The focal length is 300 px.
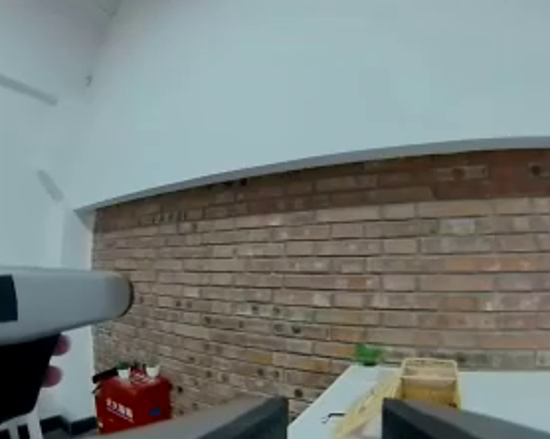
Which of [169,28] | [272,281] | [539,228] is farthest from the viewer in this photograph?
[169,28]

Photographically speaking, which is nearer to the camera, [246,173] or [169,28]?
[246,173]

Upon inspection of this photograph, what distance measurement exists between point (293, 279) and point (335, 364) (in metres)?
0.33

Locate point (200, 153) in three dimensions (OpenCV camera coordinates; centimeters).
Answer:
(-29.3, -26.0, 118.2)

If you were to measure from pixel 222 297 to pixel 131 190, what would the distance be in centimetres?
68.0

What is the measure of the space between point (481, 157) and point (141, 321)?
1.62m

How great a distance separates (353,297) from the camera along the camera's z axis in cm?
90.8

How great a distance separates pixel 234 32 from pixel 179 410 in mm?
1706

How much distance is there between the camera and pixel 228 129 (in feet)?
3.71

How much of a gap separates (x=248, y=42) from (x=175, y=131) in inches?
19.02

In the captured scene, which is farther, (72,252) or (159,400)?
(72,252)

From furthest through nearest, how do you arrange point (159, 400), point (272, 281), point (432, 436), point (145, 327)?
point (145, 327) > point (159, 400) > point (272, 281) > point (432, 436)

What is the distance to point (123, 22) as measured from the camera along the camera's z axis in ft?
6.32

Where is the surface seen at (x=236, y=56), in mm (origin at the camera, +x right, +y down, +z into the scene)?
(-175, -678, 1196)

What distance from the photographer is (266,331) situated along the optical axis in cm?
105.2

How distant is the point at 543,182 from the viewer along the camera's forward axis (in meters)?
0.66

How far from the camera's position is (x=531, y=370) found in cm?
58.1

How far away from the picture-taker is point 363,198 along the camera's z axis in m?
0.95

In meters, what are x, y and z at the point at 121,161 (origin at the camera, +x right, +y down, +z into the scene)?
(-0.784, -0.302, 1.491)

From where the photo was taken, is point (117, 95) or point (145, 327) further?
point (117, 95)

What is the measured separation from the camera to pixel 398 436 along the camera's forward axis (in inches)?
3.18

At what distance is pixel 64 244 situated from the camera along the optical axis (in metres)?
1.69

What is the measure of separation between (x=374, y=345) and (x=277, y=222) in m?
0.55
